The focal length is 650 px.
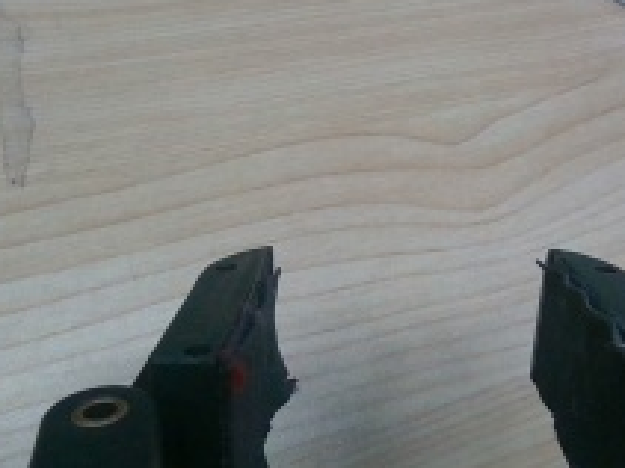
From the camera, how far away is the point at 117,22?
223 millimetres

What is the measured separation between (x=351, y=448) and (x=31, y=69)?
155 millimetres

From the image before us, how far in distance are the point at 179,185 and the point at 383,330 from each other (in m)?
0.07

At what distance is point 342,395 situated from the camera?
0.464 ft

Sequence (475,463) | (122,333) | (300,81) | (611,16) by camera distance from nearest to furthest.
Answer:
1. (475,463)
2. (122,333)
3. (300,81)
4. (611,16)

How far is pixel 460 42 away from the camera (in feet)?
0.71

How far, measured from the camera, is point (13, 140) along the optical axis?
0.625 ft

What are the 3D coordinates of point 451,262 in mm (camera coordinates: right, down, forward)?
(36, 7, 163)

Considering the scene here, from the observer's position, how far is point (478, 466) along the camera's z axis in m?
0.13

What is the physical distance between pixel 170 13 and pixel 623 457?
20.2 cm

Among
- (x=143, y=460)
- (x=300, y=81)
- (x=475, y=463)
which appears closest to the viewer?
(x=143, y=460)

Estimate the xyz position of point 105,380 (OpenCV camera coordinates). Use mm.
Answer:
(-46, 33, 145)

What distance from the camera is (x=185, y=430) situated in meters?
0.08

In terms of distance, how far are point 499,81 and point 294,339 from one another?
0.367 ft

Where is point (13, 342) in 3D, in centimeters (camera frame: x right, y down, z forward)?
(-6.9, 2.5, 15.1)

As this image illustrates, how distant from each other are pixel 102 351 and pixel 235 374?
0.269 ft

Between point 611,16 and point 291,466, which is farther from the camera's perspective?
point 611,16

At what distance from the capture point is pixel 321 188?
179mm

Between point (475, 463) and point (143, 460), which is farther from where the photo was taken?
point (475, 463)

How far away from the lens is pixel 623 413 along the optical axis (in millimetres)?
76

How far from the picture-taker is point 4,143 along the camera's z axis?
18.9cm

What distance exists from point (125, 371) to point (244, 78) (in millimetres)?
102

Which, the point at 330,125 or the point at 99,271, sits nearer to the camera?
the point at 99,271
